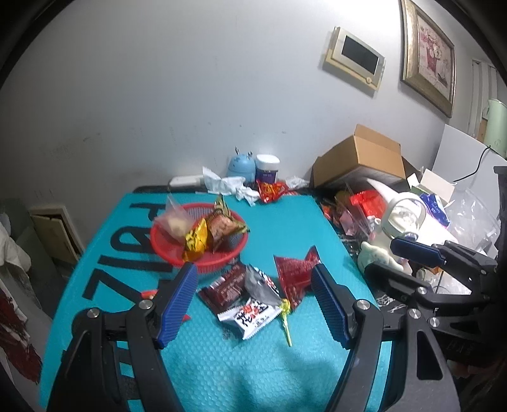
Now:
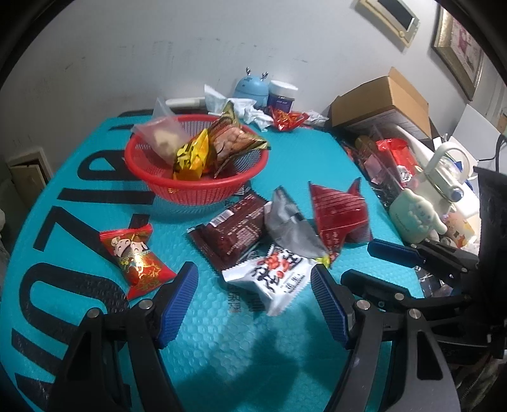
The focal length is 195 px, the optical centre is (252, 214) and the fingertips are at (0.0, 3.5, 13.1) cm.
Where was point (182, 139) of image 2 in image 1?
[188, 224]
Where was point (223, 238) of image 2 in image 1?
[218, 295]
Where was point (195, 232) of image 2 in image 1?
[201, 292]
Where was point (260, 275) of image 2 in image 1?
[239, 316]
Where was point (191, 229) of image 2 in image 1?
[199, 290]
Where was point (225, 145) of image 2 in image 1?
[218, 231]
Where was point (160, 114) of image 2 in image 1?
[171, 209]
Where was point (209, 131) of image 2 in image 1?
[206, 219]
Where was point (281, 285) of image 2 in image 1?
[253, 322]
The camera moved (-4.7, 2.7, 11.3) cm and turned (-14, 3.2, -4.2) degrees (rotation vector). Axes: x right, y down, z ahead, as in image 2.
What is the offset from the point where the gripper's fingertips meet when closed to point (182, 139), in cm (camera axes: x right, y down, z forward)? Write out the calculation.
Match in image 1: (188, 224)
Lens distortion: too large to triangulate
Depth by eye ≈ 25.9 cm
Right of the camera ≈ -10.4 cm
Down from the camera ≈ -11.0 cm
From the fingertips = (right, down, depth) - fingertips = (-10.4, -11.0, 25.9) - (0.0, 3.5, 13.1) = (-10.4, -14.5, 12.8) cm
Would the fingertips close on that exact spot? no
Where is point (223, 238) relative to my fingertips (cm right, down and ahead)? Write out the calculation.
Match in image 1: (218, 295)
Lens distortion: too large to triangulate
Depth by eye ≈ 18.2 cm
Right of the camera = (x - centre x) * depth / focal length = (223 - 252) * 18.2 / 195 = -2.7 cm
Down from the camera = (y - centre y) * depth / focal length = (238 - 214) * 18.2 / 195 = 2.2 cm
From the fingertips = (right, down, depth) - fingertips = (-2.7, 2.2, 18.2) - (0.0, 3.5, 13.1) = (-2.7, -1.3, 5.1) cm
Would the fingertips close on that exact spot? no
